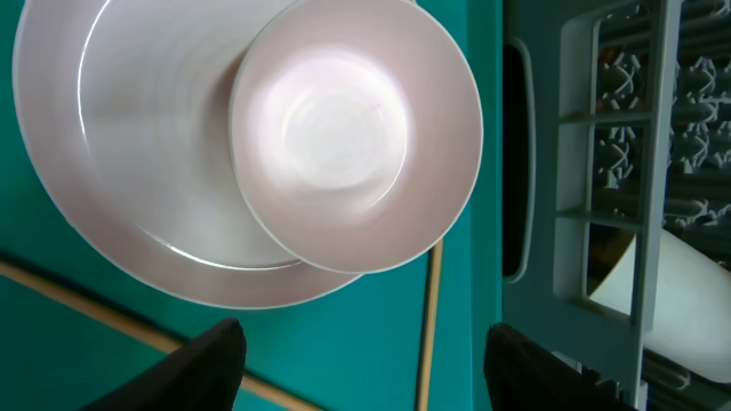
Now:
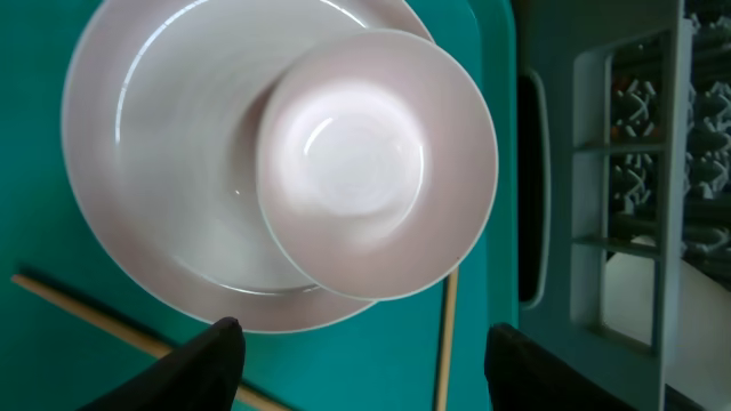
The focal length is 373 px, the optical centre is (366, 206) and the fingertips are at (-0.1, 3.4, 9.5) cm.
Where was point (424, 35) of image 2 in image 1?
out of view
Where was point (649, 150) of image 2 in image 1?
[634, 120]
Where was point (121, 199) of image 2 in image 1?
[100, 190]
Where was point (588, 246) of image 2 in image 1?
[572, 218]
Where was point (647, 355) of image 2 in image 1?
[626, 325]
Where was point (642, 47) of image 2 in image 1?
[629, 17]
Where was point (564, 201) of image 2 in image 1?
[549, 175]
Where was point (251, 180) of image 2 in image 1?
[228, 159]
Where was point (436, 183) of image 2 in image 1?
[422, 150]
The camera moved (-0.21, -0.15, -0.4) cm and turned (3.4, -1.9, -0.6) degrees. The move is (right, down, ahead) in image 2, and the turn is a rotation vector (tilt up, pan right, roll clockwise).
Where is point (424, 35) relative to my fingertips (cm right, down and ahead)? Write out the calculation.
Match in image 1: out of view, so can't triangulate
Depth by eye ≈ 20.1 cm
Right of the camera = (x - centre x) × depth / focal length = (424 - 366) × 20.1 / 373 = 3.1 cm
Down from the camera = (y - centre y) × depth / focal length = (35 - 206) × 20.1 / 373 = -9.2 cm
Offset = (right, down, depth) - fingertips = (3.1, -9.2, 20.1) - (-0.1, 3.4, 9.5) = (3.2, -12.6, 10.6) cm
Would closing now pinch that exact spot? no
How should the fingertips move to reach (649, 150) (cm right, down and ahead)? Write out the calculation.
Match in image 1: (634, 120)
Lens distortion: small
Corrected for the turn = (634, 120) rotated by (-3.4, 1.9, 0.6) degrees = (651, 144)
Shift in y = 144 - 150 = -6 px, too small to triangulate
Depth by eye ≈ 17.3 cm
Right of the camera ≈ 13.3 cm
Down from the camera ≈ -2.7 cm
Offset = (right, down, depth) - fingertips = (13.3, -2.7, 17.3) - (-0.1, 3.4, 9.5) = (13.4, -6.1, 7.8) cm
Would closing now pinch that exact spot? no
